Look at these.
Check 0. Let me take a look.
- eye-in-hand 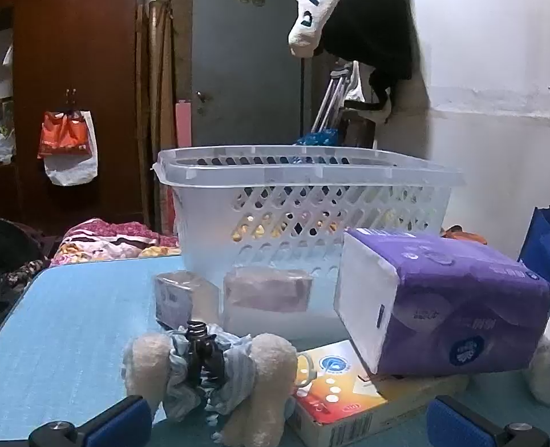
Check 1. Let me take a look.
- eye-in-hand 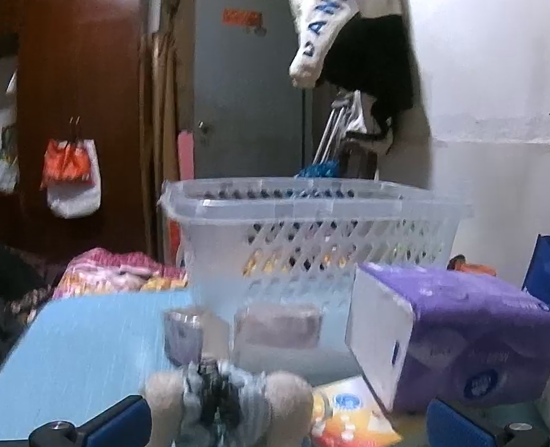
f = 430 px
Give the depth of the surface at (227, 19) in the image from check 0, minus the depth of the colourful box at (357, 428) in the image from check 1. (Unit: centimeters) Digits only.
235.0
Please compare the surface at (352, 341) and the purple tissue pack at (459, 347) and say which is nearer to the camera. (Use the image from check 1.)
purple tissue pack at (459, 347)
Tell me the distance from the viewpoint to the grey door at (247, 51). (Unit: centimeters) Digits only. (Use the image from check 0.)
266.2
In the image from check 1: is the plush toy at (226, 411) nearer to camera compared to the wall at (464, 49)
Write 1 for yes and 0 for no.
1
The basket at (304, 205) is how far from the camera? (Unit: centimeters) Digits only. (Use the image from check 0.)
34.6
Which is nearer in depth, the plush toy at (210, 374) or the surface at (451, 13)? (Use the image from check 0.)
plush toy at (210, 374)
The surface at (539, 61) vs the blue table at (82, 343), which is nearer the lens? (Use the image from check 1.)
blue table at (82, 343)
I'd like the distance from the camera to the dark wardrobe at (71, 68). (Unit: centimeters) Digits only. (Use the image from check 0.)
216.9
